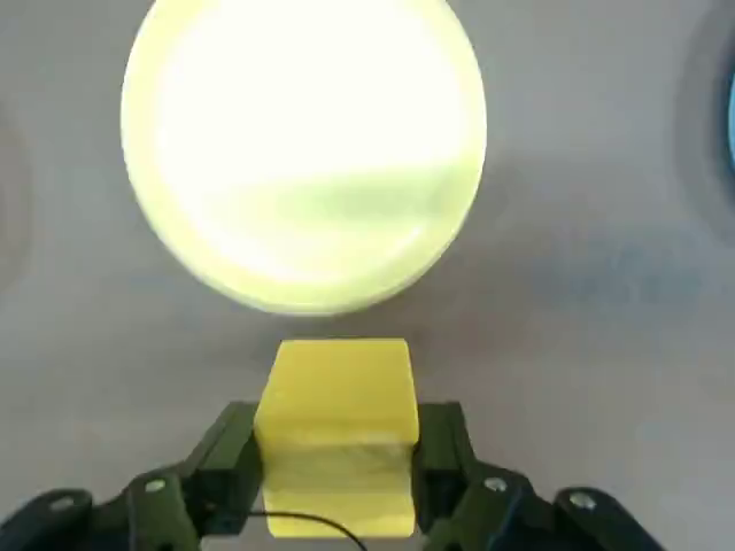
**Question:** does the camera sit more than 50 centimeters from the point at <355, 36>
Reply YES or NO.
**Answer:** NO.

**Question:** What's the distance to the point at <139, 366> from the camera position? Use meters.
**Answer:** 0.277 meters.

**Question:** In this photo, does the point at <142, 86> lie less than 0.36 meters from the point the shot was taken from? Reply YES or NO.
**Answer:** YES.

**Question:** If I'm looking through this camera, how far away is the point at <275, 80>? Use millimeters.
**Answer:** 233 millimeters.

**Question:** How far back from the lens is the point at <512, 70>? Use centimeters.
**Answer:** 23.7 centimeters.

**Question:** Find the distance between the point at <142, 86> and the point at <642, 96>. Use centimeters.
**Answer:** 26.4 centimeters.

